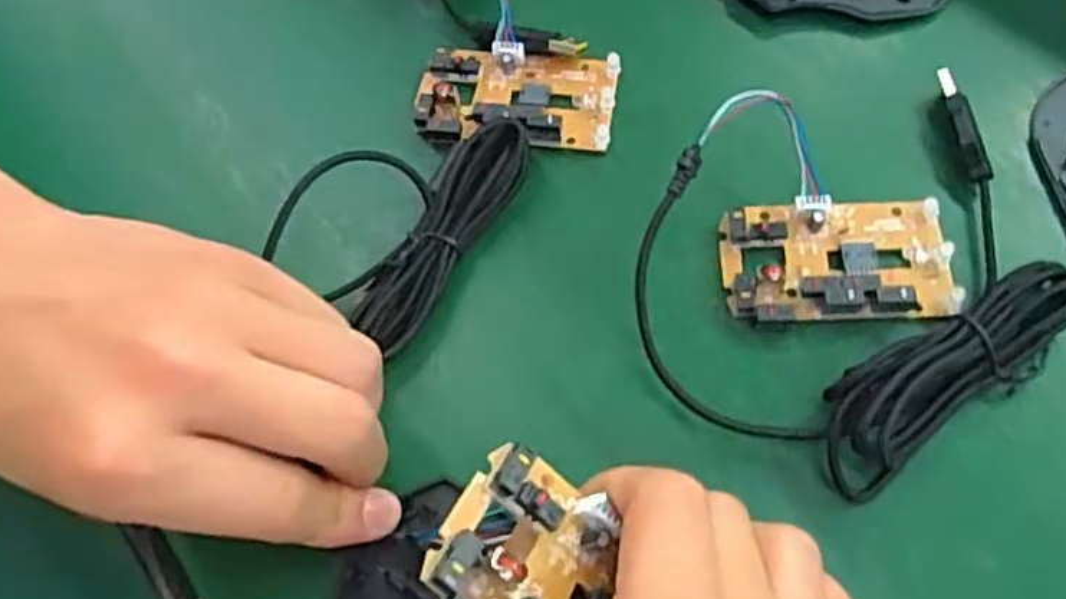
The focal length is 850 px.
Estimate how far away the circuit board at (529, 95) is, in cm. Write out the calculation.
Edges: (417, 86), (616, 104)
Actual size ~ 7.9 cm
Apparent size = sqrt((616 - 417)**2 + (104 - 86)**2) = 200 px
Depth = focal length * actual size / apparent size = 850 * 7.9 / 200 = 33.6 cm
